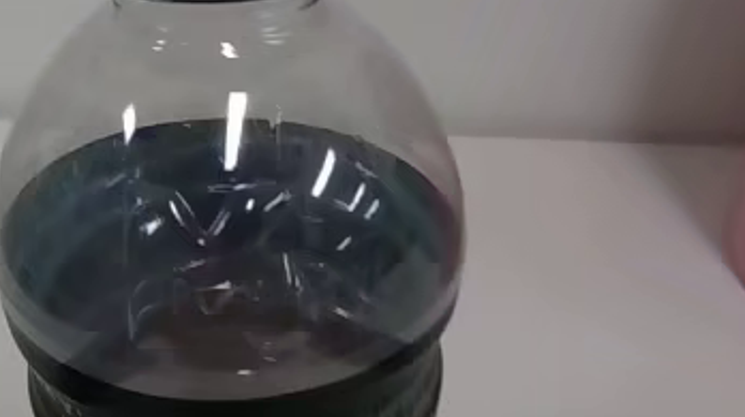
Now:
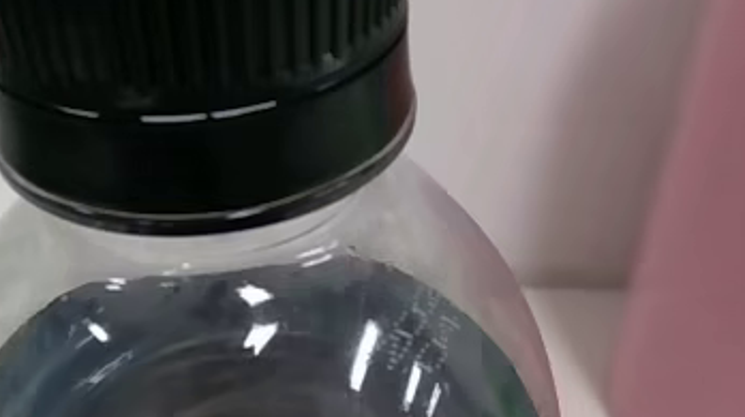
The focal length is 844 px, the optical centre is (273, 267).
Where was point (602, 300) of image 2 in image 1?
[724, 153]
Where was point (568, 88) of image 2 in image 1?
out of view
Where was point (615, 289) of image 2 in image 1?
[738, 142]
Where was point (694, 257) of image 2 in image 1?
out of view
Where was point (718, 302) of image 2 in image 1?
out of view
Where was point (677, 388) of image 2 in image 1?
out of view
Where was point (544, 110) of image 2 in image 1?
out of view
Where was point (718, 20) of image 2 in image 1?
out of view
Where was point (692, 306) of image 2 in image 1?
out of view
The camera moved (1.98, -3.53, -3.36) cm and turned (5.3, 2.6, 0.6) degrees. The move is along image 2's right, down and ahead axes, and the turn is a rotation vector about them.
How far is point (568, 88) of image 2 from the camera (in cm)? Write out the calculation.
In image 1: out of view, so can't triangulate
Depth by eye ~ 37.3 cm
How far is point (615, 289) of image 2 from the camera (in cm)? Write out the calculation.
In image 1: (738, 142)
Lens distortion: small
Corrected for the turn = (738, 142) rotated by (-5.3, -2.6, -0.6) degrees = (684, 218)
Disparity in y = 218 - 289 = -71 px
Pixels from centre = 218 - 267 = -49 px
Depth = (focal length * move down - pixels from centre * move ahead) / disparity = (844 * (-3.53) - (-49) * (-3.36)) / (-71) = (-2979.32 - 164.64) / (-71) = -3143.96 / (-71) = 44.3 cm
